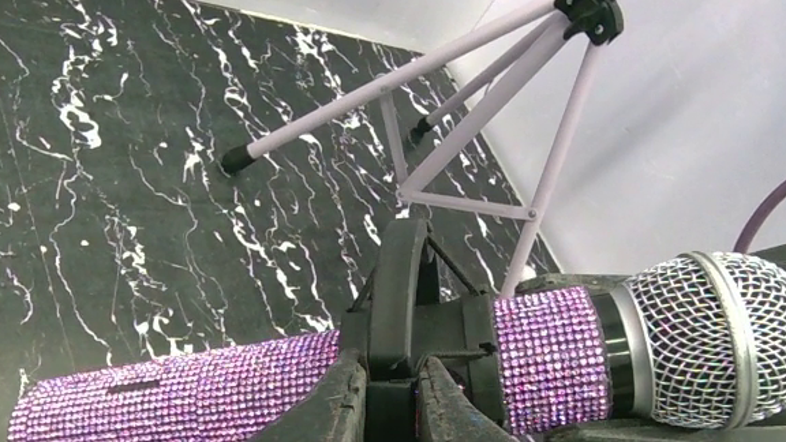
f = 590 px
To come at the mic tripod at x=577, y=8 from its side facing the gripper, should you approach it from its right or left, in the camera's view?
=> left
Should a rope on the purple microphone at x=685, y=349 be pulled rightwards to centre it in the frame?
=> no
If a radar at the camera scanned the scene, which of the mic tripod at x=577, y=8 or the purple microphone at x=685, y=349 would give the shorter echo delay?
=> the purple microphone
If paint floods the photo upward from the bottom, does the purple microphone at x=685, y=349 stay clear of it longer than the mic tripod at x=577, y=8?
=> no
